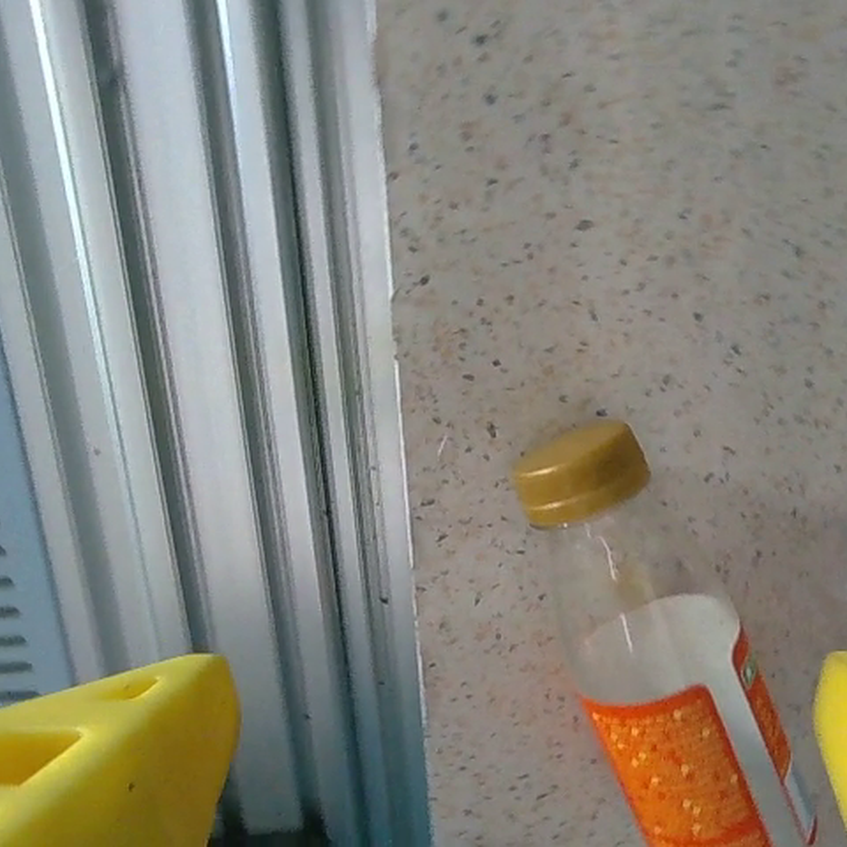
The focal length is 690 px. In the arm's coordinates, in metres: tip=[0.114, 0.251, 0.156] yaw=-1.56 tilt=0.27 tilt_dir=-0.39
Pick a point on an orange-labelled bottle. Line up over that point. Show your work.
Orange-labelled bottle: at (682, 699)
Going straight down, the gripper lands at: (475, 445)
Gap right in the image ≈ 0.055 m
Gap up in the image ≈ -0.065 m
Image right, in the arm's axes = (cos(yaw), sin(yaw)) = (cos(-1.56), sin(-1.56)) = (0.011, -1.000)
Image up, in the arm's axes = (-sin(yaw), cos(yaw)) = (1.000, 0.011)
Move = gap right × image right + gap up × image up = 0.055 × (0.011, -1.000) + (-0.065) × (1.000, 0.011) = (-0.064, -0.056) m
New position = tip + move = (0.114, 0.251) + (-0.064, -0.056) = (0.050, 0.195) m
Distance to move = √((-0.064)² + (-0.056)²) = 0.085 m
Lined up to begin with (within 0.02 m)? 0.085 ≥ 0.02, so no
